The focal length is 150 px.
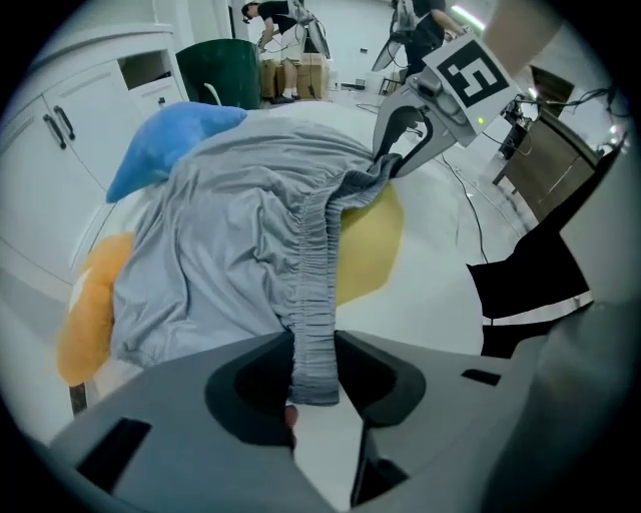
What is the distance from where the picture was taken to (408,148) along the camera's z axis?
72.8 centimetres
